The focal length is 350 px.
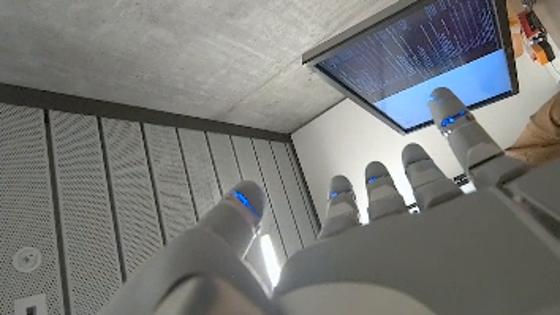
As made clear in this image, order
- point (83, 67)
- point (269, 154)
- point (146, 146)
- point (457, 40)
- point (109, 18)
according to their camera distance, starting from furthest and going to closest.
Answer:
point (269, 154), point (146, 146), point (83, 67), point (109, 18), point (457, 40)

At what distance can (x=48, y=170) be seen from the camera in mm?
1341

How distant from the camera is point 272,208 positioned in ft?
7.208

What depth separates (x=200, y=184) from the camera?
6.071 feet

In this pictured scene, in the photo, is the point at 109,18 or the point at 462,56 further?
the point at 109,18

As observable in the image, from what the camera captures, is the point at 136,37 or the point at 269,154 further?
the point at 269,154

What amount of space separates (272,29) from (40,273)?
1.154 m

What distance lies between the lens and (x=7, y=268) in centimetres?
114.7

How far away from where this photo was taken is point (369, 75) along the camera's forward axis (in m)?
0.764

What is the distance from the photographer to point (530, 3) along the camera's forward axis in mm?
939

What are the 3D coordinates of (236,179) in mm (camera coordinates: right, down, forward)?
(-240, 110, 2067)

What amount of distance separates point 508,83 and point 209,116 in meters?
1.561

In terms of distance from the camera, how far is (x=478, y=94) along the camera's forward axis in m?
0.940

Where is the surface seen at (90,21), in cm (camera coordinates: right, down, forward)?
(-62.1, -42.0, 120.3)

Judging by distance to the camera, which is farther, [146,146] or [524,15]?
[146,146]

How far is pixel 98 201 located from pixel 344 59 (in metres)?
1.149

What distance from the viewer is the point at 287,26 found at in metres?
1.546

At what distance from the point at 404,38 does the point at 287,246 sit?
5.477 feet

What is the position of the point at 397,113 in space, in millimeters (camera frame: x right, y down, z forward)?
(347, -120, 989)

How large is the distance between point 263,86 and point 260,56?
0.289 metres

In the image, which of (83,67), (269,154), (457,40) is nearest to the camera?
(457,40)

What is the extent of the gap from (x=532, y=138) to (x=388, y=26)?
2.488 ft

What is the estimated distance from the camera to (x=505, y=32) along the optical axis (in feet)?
2.199
